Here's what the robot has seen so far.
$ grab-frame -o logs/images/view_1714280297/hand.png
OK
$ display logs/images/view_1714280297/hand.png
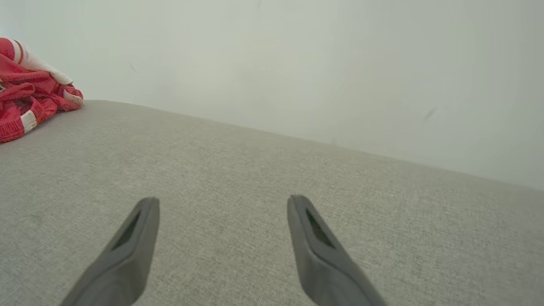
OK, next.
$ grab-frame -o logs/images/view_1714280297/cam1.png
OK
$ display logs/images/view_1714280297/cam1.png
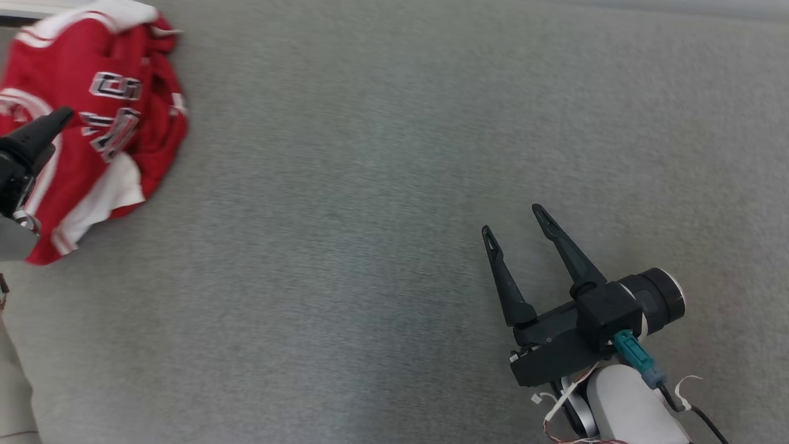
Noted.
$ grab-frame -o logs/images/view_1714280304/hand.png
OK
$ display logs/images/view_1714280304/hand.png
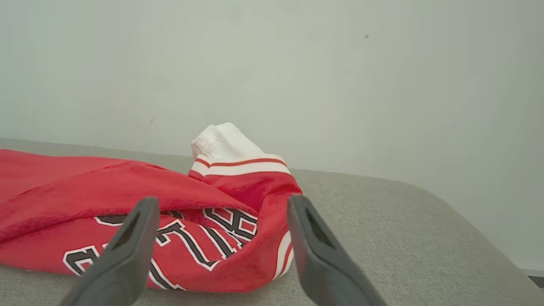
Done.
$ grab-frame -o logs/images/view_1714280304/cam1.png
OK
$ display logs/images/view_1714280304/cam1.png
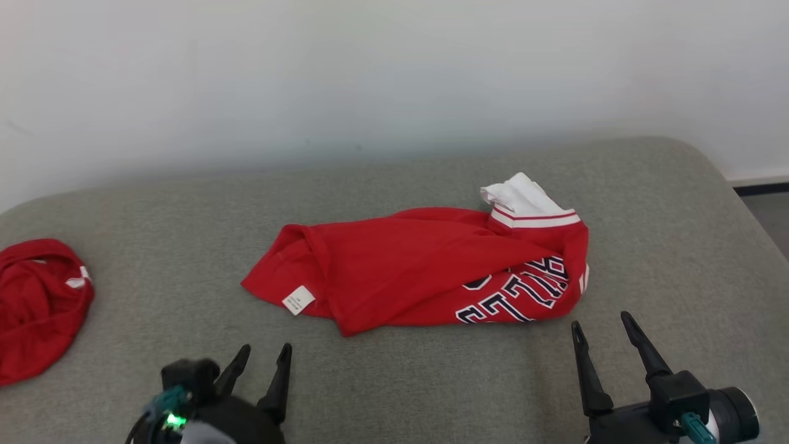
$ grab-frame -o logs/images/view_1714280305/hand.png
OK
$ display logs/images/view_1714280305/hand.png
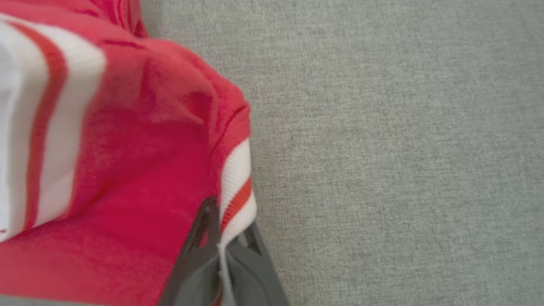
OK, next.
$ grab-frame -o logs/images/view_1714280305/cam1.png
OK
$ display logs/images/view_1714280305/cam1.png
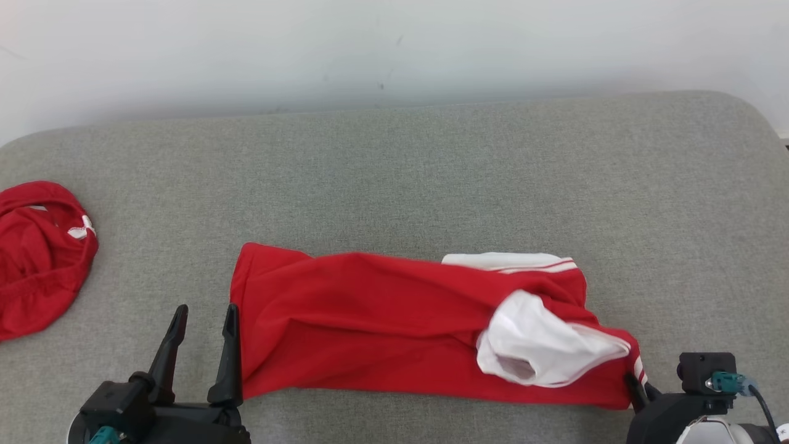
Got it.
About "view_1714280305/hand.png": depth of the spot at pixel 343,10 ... 18.2 centimeters
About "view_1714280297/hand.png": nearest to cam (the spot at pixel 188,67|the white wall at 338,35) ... the white wall at 338,35
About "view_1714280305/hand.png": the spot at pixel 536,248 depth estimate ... 13.9 centimeters
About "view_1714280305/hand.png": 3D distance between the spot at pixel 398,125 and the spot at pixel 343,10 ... 7.0 centimeters
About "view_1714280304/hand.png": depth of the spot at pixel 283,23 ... 62.2 centimeters
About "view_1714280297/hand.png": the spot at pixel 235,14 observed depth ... 56.3 centimeters
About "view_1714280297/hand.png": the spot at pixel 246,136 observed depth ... 36.5 centimeters
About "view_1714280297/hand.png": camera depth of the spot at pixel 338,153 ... 33.5 centimeters
